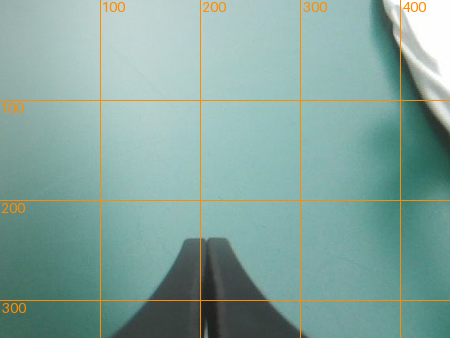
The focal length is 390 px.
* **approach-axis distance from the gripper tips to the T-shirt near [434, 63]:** 36 cm
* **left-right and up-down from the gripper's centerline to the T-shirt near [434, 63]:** 26 cm to the right, 2 cm up
